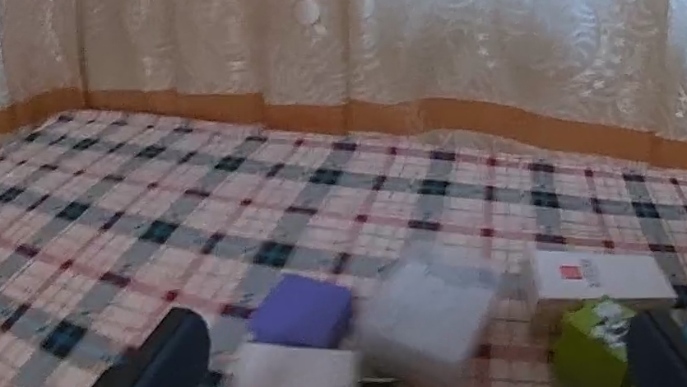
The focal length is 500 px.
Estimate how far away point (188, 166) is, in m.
0.387
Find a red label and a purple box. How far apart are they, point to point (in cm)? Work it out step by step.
Red label: pixel (570, 272), depth ~ 25.3 cm
Purple box: pixel (304, 310), depth ~ 21.8 cm
Difference in the image plane ~ 13.3 cm
Depth difference = 25.3 - 21.8 = 3.5 cm
Total distance = sqrt(difference in the image plane**2 + depth difference**2) = sqrt(13.3**2 + 3.5**2) = 13.8 cm
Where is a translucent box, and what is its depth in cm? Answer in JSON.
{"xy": [431, 319], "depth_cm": 22.8}
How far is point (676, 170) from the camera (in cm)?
43.7
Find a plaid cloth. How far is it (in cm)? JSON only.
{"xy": [102, 232], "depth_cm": 29.0}
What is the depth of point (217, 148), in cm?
42.2
